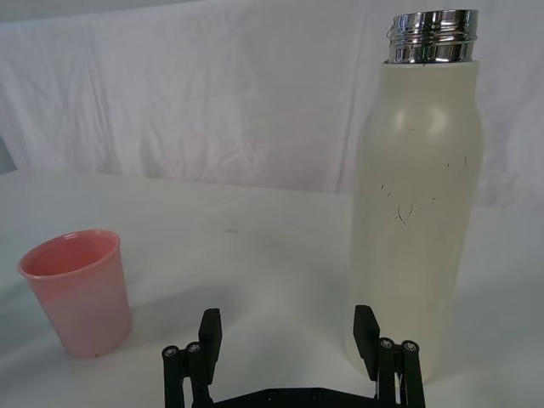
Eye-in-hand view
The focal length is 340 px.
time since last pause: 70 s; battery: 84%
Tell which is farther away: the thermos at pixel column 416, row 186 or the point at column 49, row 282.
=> The point at column 49, row 282
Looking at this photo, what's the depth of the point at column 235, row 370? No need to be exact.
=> 25 centimeters
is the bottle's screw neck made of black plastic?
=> no, the neck of the bottle is shiny silver metal.
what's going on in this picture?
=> a pink cup and an open cream-colored bottle stand in front of a white cloth, with black gripper fingers at the bottom.
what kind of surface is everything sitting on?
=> a smooth white tabletop
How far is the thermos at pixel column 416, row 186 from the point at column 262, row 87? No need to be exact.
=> 46 centimeters
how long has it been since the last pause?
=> it's been 70 seconds since the last pause.
